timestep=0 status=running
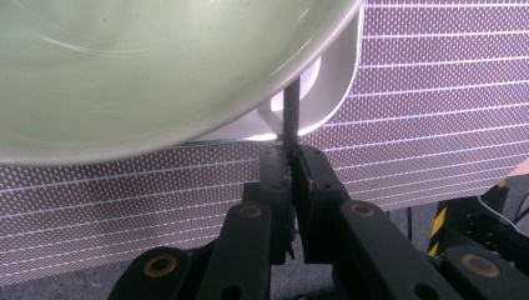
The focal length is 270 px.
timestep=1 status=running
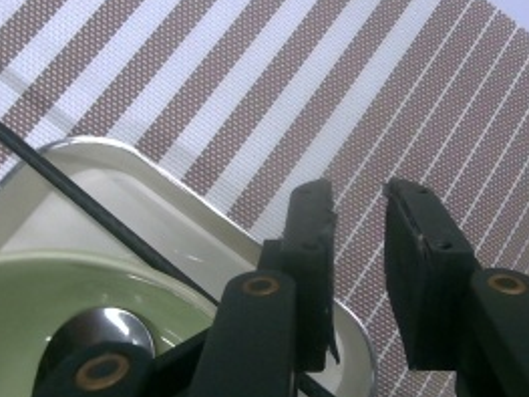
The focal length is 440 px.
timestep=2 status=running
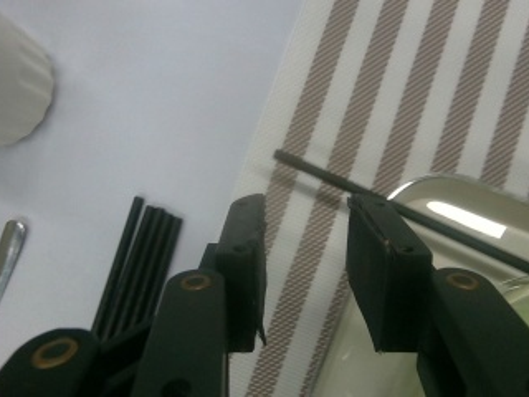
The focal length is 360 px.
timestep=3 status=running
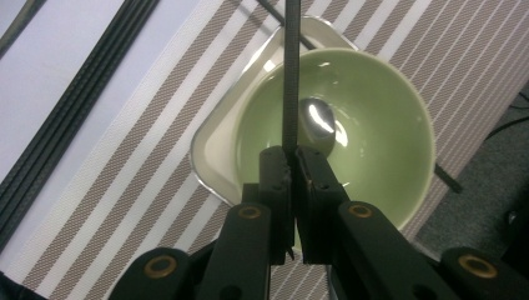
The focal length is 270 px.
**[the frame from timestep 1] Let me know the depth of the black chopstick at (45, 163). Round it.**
around 15 cm

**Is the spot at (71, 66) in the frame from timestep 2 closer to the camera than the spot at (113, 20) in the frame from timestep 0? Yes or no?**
no

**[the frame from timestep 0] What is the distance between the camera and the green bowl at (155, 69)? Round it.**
around 7 cm

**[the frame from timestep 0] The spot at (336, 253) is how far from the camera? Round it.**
around 7 cm

